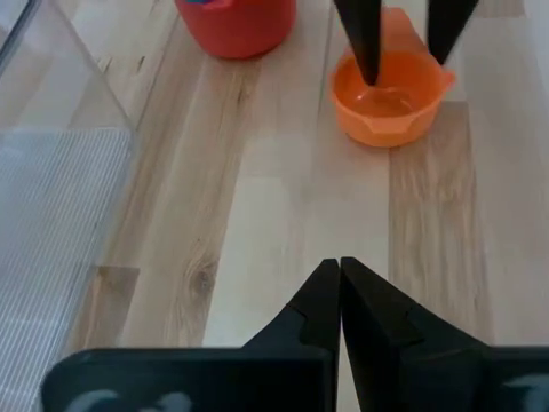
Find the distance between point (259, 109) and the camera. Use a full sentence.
Relative to the camera, point (259, 109) sits at a depth of 0.238 m.
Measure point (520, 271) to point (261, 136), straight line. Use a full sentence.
The Euclidean distance from point (520, 271) to point (261, 136) measures 0.156 m.
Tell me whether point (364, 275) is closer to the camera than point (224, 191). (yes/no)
yes
